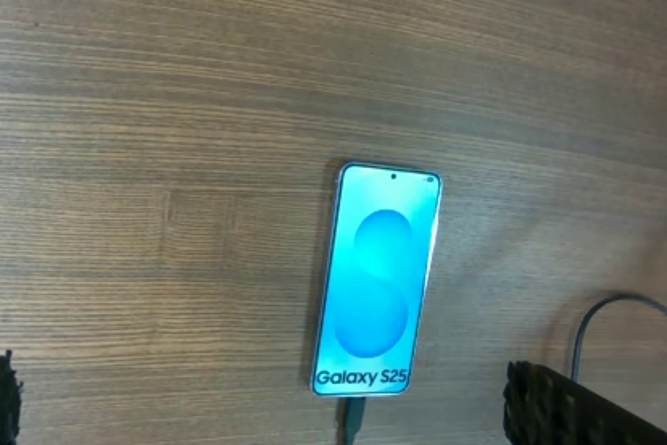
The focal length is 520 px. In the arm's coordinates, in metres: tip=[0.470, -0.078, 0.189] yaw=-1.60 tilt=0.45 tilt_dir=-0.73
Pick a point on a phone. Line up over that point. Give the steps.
Phone: pixel (387, 195)
Spot straight below the gripper: (159, 223)
Gap right in the image ≈ 0.135 m
Gap up in the image ≈ 0.014 m
Image right, in the arm's axes = (cos(yaw), sin(yaw)) = (cos(-1.60), sin(-1.60)) = (-0.029, -1.000)
Image up, in the arm's axes = (-sin(yaw), cos(yaw)) = (1.000, -0.029)
Move = gap right × image right + gap up × image up = 0.135 × (-0.029, -1.000) + 0.014 × (1.000, -0.029) = (0.010, -0.135) m
Target = tip + move = (0.470, -0.078) + (0.010, -0.135) = (0.480, -0.213) m
Length of the move = √(0.010² + (-0.135)²) = 0.135 m
Already lined up (within 0.02 m)? 0.135 ≥ 0.02, so no
